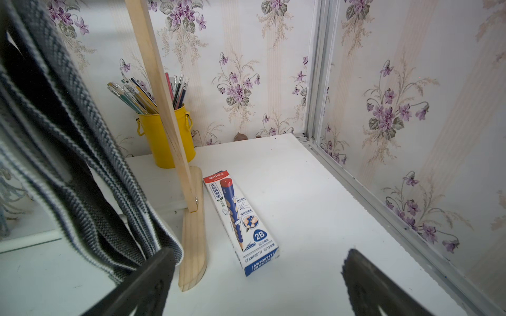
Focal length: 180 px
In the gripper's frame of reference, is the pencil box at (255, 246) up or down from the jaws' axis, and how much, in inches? Down: 4.1 in
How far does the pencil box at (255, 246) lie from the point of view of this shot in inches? 8.7 in
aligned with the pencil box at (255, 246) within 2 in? No
